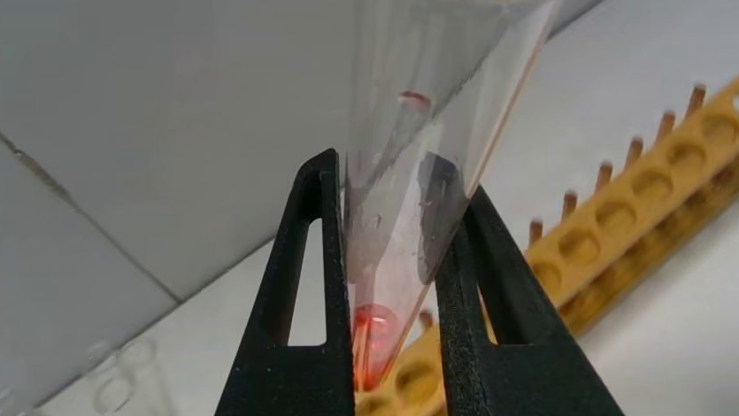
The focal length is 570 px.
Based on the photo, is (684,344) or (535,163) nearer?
(684,344)

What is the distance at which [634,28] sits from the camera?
0.54 metres

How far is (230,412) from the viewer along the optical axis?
7.3 centimetres

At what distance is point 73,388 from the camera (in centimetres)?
46.0

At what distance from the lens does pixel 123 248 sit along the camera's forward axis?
0.41 m

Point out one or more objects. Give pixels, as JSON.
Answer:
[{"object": "tube", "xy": [431, 104]}]

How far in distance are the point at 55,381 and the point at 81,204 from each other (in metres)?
0.18

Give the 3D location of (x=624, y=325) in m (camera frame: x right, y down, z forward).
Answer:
(0.167, 0.077, 0.388)

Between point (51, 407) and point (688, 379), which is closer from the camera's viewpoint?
point (688, 379)

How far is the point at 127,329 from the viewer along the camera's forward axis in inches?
18.12

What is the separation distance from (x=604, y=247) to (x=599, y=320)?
3.41 inches

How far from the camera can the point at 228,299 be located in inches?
18.46

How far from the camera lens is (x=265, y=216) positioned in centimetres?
47.3

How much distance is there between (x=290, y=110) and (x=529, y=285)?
34.5 centimetres

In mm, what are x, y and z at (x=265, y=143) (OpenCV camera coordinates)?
(-79, -48, 423)

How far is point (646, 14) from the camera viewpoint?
54.4 centimetres

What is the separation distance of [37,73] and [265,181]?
0.613 feet

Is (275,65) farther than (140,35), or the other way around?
(275,65)
